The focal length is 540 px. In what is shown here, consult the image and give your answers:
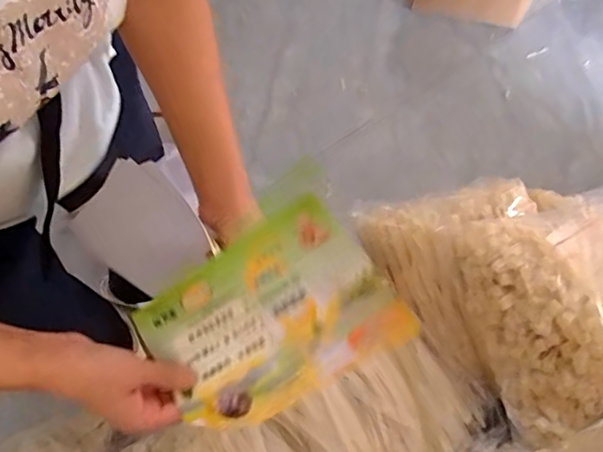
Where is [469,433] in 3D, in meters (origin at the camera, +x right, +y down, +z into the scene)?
(0.270, 0.332, 0.861)

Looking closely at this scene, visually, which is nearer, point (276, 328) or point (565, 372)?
point (276, 328)

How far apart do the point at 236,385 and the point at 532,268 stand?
56.6 cm

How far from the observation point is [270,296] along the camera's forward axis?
43.7 cm

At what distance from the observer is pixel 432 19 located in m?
1.643

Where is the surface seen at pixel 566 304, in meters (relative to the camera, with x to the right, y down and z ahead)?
(0.401, 0.119, 0.814)

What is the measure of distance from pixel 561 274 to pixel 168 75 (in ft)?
2.182

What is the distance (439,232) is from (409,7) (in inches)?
39.90

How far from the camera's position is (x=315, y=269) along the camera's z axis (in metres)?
0.420

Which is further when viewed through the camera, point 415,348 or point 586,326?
point 415,348

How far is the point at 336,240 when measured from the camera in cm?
40.4

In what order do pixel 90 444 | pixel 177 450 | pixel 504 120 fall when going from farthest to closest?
pixel 504 120
pixel 90 444
pixel 177 450

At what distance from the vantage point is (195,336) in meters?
0.463

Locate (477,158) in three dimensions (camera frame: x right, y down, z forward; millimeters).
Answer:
(475, -181, 1447)

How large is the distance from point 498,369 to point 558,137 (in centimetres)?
96.2

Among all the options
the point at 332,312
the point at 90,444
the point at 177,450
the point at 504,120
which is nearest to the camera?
the point at 332,312

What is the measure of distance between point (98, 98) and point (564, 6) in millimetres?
1690

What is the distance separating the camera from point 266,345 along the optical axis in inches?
17.64

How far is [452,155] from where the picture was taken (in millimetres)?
1462

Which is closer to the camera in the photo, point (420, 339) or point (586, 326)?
point (586, 326)

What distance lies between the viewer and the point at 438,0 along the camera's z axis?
164.1cm

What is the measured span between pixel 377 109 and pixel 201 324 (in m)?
1.196

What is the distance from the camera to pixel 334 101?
1.533 meters
